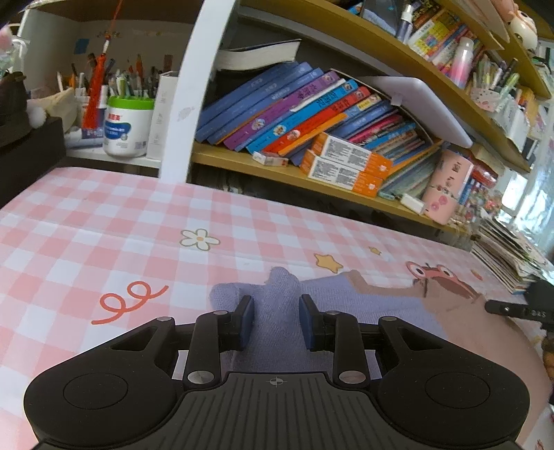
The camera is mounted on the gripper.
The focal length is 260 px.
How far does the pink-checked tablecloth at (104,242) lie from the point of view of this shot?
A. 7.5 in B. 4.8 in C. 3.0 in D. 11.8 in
A. 7.5 in
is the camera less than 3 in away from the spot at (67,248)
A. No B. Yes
A. No
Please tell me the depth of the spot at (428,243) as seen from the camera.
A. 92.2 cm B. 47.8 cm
B. 47.8 cm
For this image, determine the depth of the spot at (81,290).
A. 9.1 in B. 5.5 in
B. 5.5 in
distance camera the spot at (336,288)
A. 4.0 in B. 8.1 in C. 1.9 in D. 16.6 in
B. 8.1 in
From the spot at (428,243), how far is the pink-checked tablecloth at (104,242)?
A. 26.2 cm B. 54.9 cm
B. 54.9 cm
